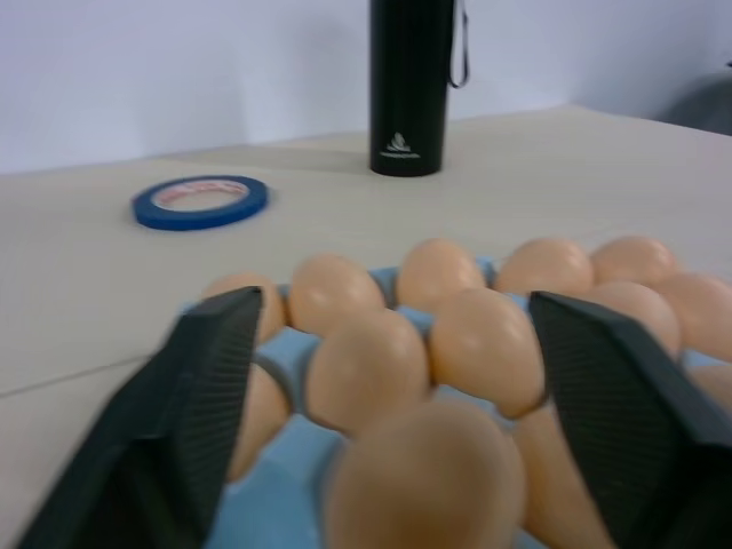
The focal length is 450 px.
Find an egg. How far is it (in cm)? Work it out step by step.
Location: (438, 269)
Endpoints: (396, 292), (470, 255)
Apparent size = sqrt((470 - 396)**2 + (292 - 255)**2) = 83 px
Real size ~ 3.6 cm
Depth = focal length * real size / apparent size = 450 * 3.6 / 83 = 19.5 cm
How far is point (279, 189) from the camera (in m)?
0.430
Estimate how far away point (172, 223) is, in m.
0.346
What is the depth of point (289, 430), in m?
0.131
